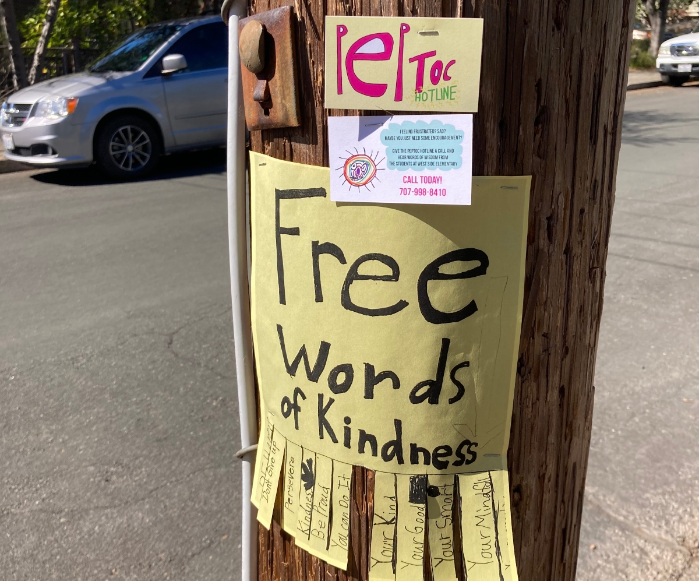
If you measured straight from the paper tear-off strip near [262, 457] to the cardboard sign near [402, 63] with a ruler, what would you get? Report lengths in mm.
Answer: 342 mm.
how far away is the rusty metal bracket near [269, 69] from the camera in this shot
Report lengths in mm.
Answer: 726 mm.
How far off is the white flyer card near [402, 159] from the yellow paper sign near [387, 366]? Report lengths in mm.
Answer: 150 mm.
